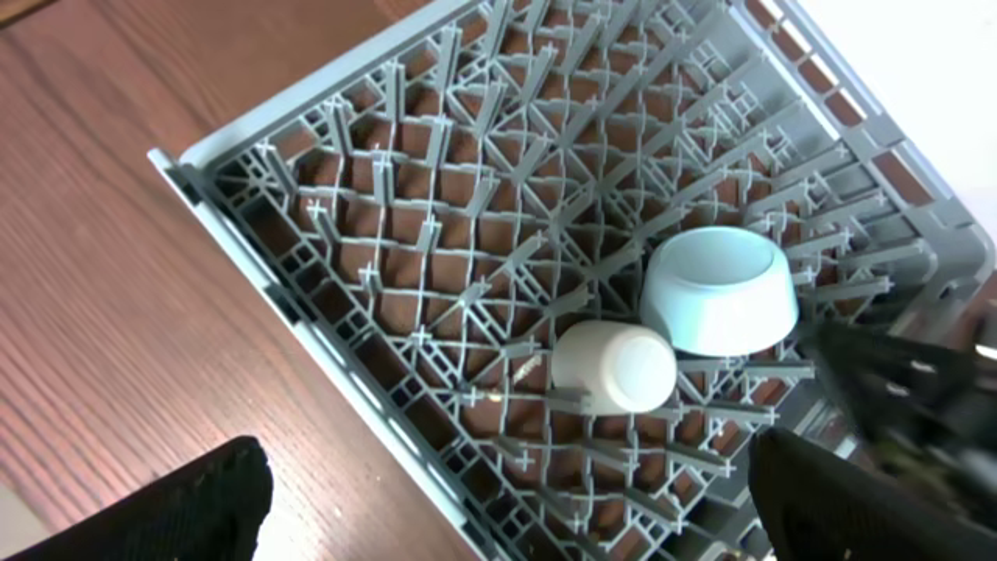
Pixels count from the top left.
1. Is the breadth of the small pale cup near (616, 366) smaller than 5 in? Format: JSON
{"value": true}
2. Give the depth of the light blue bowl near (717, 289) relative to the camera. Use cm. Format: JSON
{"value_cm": 34.9}
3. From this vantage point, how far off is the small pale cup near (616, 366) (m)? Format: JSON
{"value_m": 0.338}
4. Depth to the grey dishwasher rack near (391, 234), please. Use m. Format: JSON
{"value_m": 0.425}
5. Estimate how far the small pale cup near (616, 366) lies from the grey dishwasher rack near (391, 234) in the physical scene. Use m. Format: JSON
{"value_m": 0.213}
